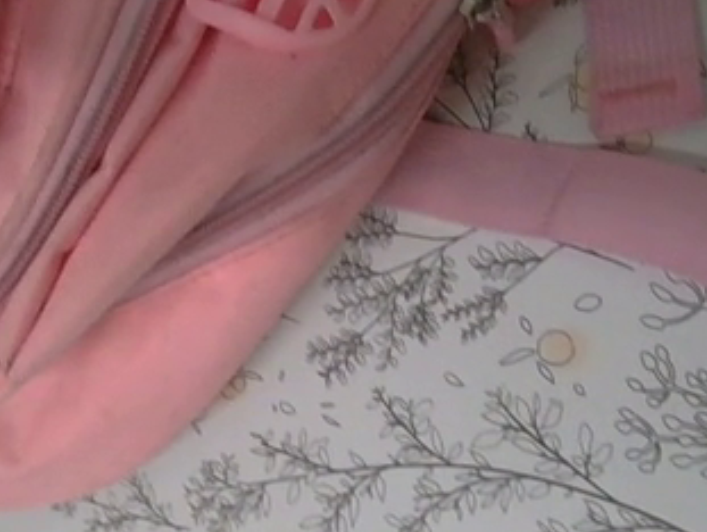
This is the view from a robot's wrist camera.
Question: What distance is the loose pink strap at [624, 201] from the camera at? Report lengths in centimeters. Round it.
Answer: 22 centimeters.

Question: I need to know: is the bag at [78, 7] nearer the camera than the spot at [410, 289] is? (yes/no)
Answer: Yes.

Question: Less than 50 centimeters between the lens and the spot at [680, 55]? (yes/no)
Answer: Yes.

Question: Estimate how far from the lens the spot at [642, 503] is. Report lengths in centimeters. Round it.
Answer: 22 centimeters.

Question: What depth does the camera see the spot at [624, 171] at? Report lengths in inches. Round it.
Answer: 9 inches.

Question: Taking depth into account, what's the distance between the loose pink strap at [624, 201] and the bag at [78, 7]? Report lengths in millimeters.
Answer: 137 millimeters.

